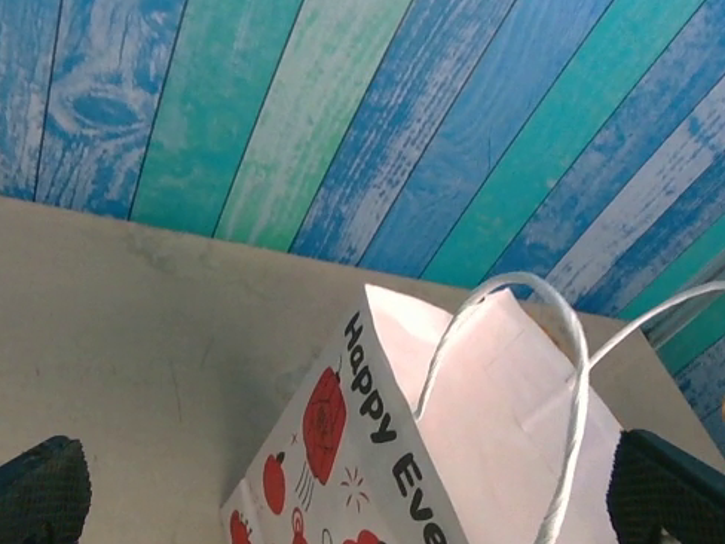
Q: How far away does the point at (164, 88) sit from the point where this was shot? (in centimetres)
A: 54 cm.
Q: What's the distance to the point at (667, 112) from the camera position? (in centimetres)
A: 68 cm.
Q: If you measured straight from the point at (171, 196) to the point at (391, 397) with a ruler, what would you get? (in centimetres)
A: 45 cm.
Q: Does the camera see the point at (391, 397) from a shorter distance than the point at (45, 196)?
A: Yes.
